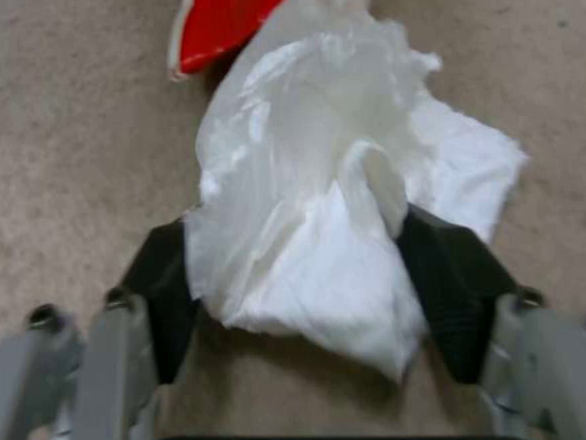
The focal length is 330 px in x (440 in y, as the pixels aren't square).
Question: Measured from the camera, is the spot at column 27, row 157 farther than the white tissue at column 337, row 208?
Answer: Yes.

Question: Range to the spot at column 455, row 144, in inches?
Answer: Approximately 5.0 inches.

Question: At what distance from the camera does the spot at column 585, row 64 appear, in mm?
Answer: Approximately 172 millimetres.

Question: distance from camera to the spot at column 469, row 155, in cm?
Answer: Approximately 12.6 centimetres.

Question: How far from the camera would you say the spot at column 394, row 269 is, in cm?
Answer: Approximately 10.7 centimetres.

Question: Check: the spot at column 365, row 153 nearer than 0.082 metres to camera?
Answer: No.

